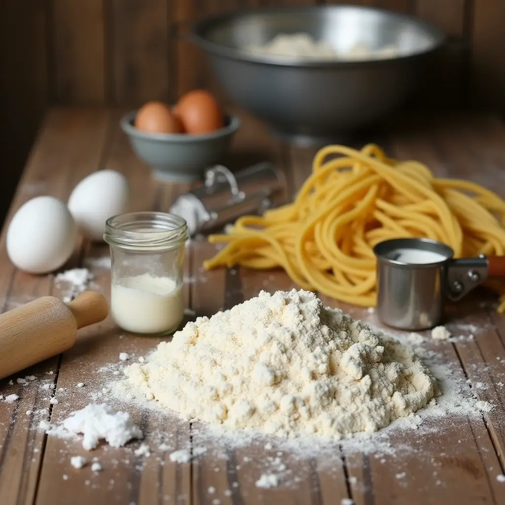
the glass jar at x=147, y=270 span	9 cm
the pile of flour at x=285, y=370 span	19 cm
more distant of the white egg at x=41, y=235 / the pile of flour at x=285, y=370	The white egg
